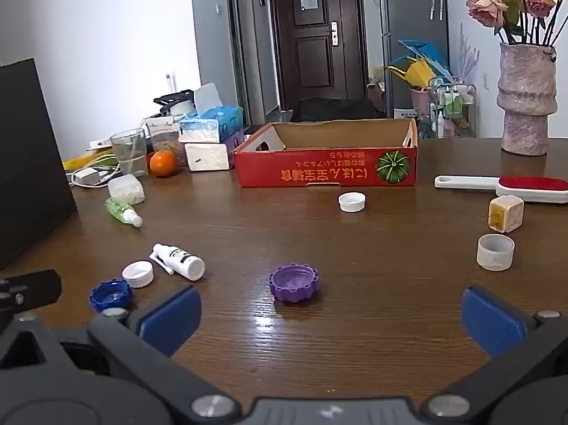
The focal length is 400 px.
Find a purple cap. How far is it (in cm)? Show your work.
Location: (294, 282)
Edge pixels: (268, 284), (319, 284)
Size in the image = 319 - 268 = 51 px
True size: about 5.6 cm
Depth = focal length * true size / size in the image = 400 * 5.6 / 51 = 43.9 cm
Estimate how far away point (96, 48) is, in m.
2.880
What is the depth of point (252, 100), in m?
4.279
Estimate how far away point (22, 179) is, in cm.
56.0
